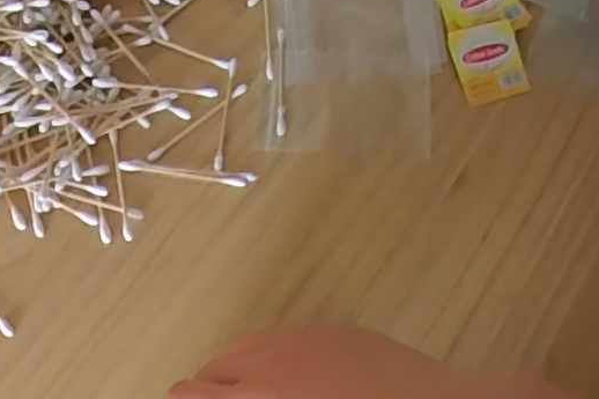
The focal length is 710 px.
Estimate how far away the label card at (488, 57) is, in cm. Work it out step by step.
Edges: (477, 25), (498, 100)
True size ~ 4.7 cm
Size in the image = sqrt((498 - 477)**2 + (100 - 25)**2) = 78 px
Depth = focal length * true size / size in the image = 710 * 4.7 / 78 = 42.8 cm
